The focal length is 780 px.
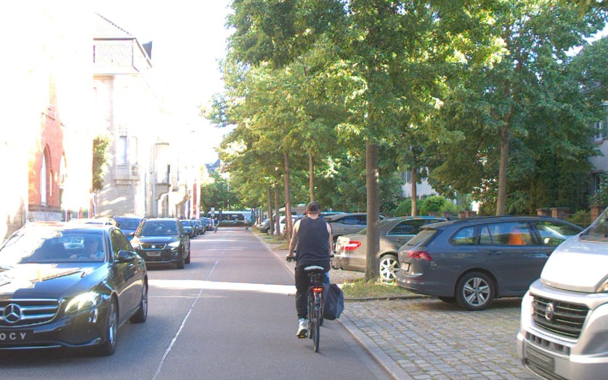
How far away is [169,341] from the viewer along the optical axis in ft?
31.8

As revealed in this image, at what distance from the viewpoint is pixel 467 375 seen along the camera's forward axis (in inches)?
293

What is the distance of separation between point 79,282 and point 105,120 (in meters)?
51.6

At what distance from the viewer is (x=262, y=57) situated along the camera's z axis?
52.8 ft

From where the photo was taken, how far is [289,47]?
16.3 metres

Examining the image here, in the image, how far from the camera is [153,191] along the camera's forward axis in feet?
222

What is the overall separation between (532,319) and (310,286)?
3.73m

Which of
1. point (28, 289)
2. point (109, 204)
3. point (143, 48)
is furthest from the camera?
point (143, 48)

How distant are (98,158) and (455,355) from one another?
4065 centimetres

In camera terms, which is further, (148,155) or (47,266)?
(148,155)

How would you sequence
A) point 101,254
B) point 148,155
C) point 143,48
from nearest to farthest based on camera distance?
1. point 101,254
2. point 148,155
3. point 143,48

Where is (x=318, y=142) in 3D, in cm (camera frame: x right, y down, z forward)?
(49, -150, 2584)

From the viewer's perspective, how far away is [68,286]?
332 inches

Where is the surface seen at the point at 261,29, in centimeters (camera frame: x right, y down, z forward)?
(-82, -291, 1484)

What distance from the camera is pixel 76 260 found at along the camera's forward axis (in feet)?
31.8

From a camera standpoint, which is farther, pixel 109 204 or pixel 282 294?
pixel 109 204

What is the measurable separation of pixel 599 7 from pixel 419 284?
824 cm

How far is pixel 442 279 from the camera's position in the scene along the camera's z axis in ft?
41.9

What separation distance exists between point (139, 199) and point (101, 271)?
52.8 meters

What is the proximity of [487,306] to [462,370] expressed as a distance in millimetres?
5110

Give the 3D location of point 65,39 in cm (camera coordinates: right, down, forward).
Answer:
(-1090, -657, 3524)

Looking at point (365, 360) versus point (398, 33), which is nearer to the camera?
point (365, 360)

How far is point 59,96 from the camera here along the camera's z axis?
3277 centimetres
